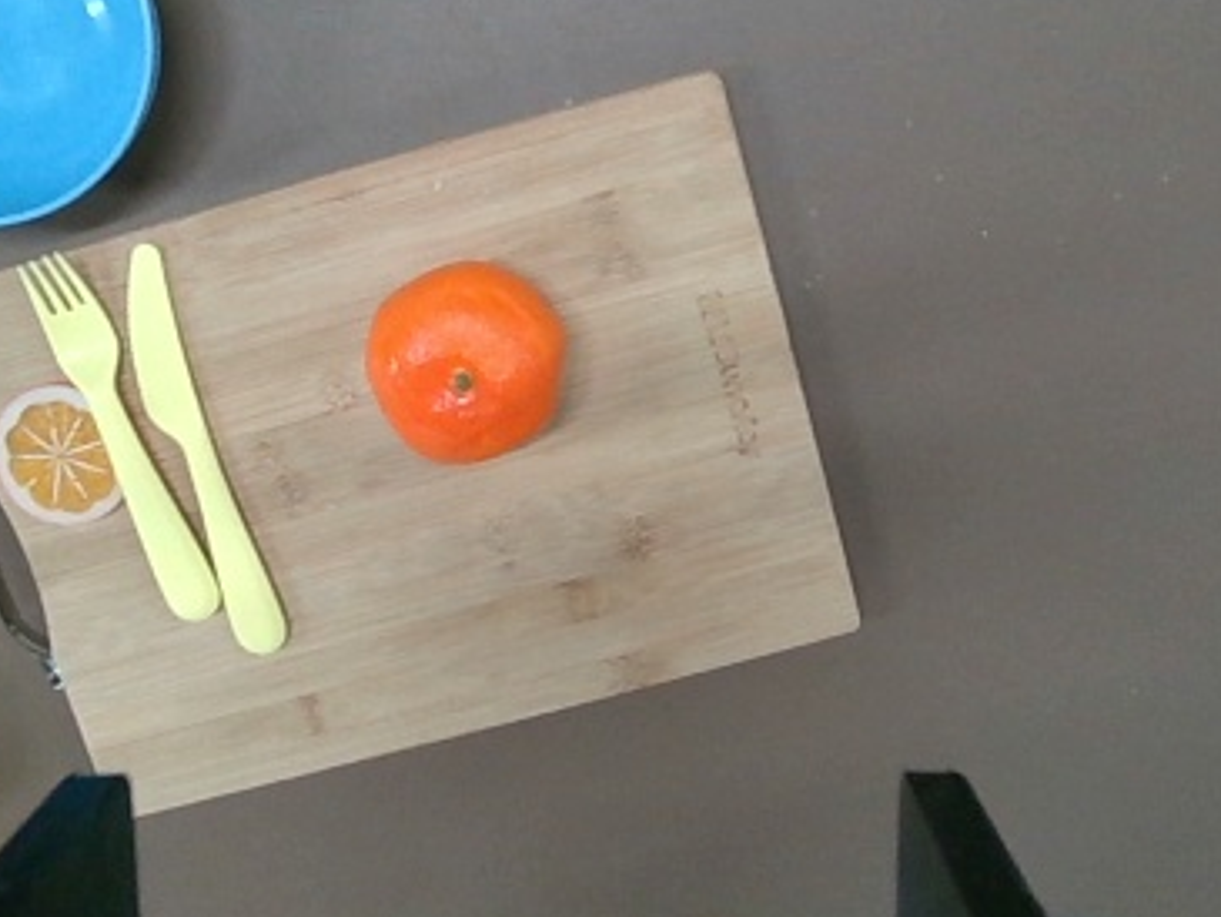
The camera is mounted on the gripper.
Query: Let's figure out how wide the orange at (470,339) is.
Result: About 7 cm, judging by the image.
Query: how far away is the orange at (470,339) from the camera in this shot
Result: 47 cm.
